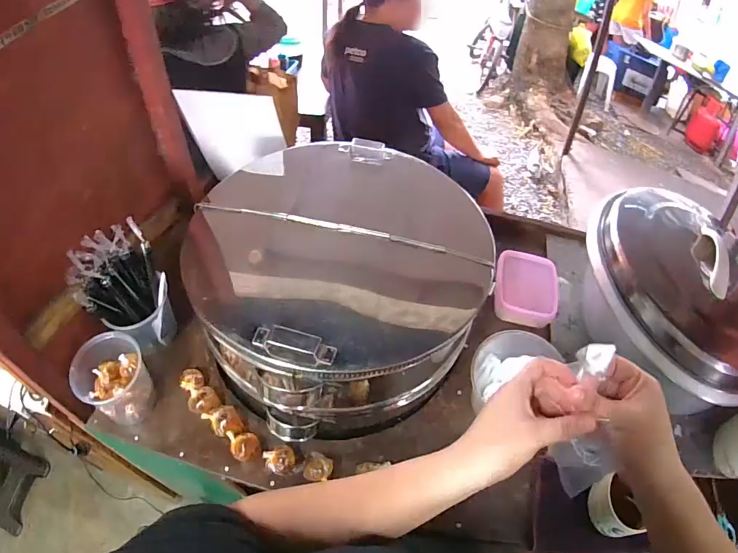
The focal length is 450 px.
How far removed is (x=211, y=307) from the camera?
89.5 cm

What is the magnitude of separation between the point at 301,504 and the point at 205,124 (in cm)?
65.6

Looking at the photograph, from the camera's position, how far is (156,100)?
645mm

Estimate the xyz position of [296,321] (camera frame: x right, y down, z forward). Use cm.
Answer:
(-7.8, 4.8, 47.7)

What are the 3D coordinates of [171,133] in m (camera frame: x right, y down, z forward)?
(-0.338, -0.259, 0.708)

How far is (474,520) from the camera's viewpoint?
53.9 centimetres

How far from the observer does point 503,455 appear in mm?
325

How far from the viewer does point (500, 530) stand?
533 millimetres

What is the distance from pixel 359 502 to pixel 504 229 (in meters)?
0.67

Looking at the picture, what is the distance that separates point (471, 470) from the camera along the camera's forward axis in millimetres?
324

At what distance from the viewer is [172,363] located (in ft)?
2.18

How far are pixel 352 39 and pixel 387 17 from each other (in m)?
0.15

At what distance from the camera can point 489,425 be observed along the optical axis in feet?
1.13

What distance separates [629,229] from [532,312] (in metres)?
0.22

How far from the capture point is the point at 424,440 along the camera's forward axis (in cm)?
60.5

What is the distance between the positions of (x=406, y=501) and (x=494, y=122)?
3435 millimetres

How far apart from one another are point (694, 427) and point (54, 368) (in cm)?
102.9

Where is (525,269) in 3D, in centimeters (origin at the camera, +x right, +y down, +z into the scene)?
(27.4, -1.6, 75.8)
